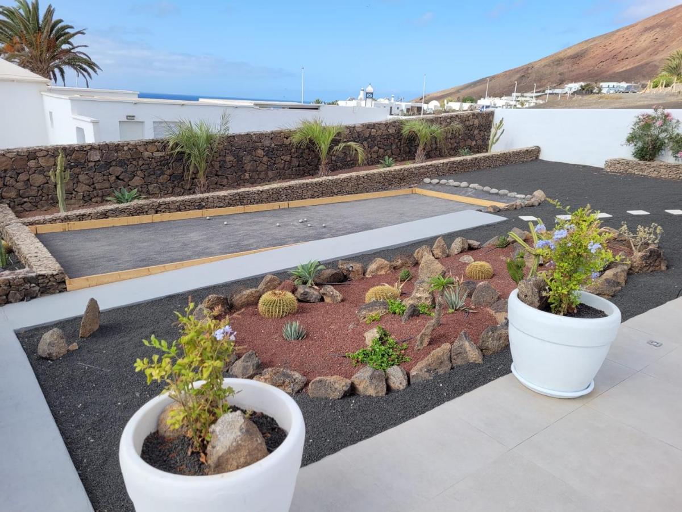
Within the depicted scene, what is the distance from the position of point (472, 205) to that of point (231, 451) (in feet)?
32.5

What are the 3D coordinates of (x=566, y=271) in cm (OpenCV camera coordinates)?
(155, 11, 330)

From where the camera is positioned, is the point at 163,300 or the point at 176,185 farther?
the point at 176,185

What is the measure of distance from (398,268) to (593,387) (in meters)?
3.13

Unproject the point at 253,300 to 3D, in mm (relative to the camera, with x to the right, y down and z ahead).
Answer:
(-953, 484, 5230)

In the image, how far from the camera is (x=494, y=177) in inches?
529

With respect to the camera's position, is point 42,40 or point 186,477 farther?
point 42,40

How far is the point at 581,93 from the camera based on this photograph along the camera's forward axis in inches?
1943

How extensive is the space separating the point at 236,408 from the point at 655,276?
544 cm

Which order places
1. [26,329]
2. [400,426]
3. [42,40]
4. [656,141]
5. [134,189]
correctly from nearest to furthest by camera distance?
[400,426]
[26,329]
[134,189]
[656,141]
[42,40]

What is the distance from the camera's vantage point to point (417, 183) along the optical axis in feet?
44.4

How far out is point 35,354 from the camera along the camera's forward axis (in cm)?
440

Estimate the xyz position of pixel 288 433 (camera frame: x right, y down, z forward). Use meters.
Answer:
(-0.21, 0.70, 1.91)

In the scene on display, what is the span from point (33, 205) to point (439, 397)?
10247 millimetres

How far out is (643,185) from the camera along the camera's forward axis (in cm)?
1161

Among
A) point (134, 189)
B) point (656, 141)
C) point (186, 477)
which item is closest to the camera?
point (186, 477)

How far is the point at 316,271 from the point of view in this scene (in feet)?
19.3

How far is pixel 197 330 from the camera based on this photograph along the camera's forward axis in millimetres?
2033

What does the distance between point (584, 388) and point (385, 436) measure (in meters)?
1.47

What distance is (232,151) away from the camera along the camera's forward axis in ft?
40.7

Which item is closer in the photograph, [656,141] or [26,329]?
[26,329]

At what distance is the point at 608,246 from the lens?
21.5 ft

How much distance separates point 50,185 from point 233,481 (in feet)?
35.4
